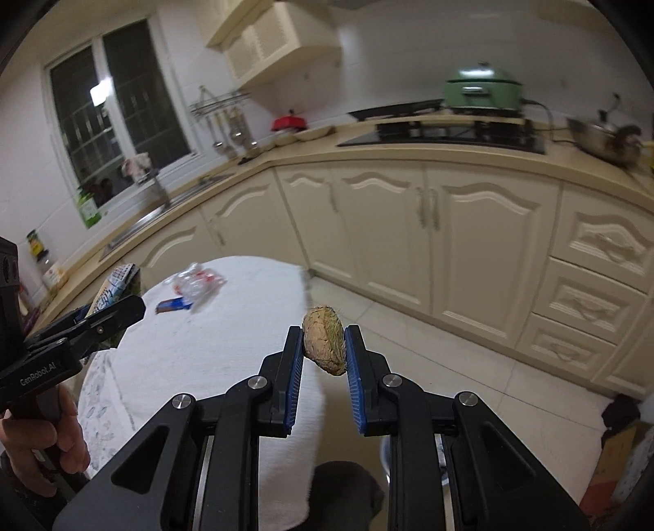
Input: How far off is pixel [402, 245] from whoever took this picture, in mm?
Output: The camera is 889 mm from pixel [402, 245].
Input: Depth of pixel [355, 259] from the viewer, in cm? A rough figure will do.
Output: It's about 115 cm away.
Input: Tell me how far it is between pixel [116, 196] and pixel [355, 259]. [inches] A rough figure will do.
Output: Close to 58 in.
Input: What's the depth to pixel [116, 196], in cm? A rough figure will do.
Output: Maybe 112 cm.
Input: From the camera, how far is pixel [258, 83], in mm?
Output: 1378 mm.
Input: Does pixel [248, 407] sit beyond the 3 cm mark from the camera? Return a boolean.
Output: true
